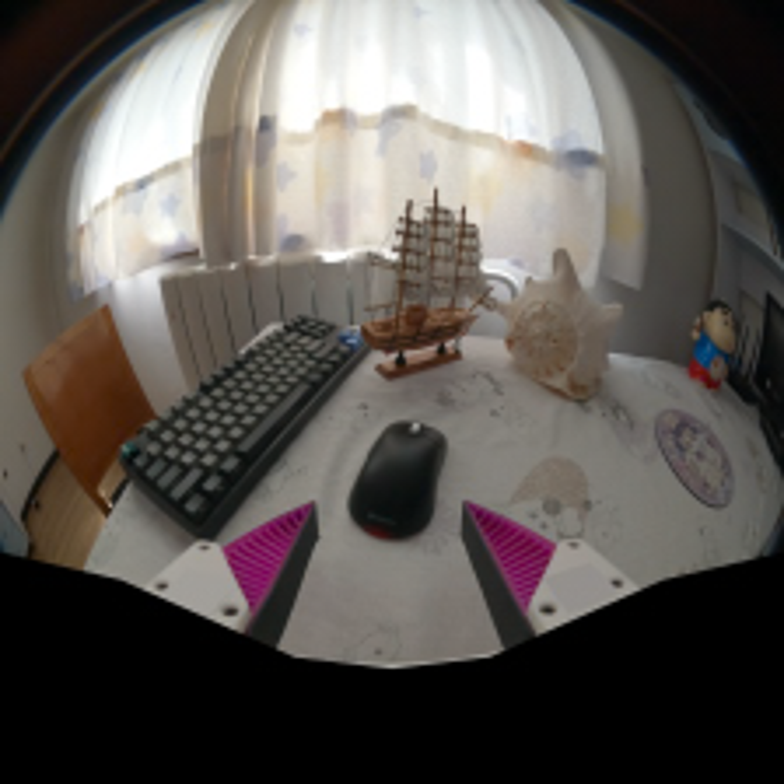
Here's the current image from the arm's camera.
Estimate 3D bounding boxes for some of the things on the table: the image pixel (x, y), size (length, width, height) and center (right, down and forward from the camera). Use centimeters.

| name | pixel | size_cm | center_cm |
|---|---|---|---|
| black computer mouse | [393, 491] | [11.1, 6.4, 2.5] | [0.8, 7.0, 25.0] |

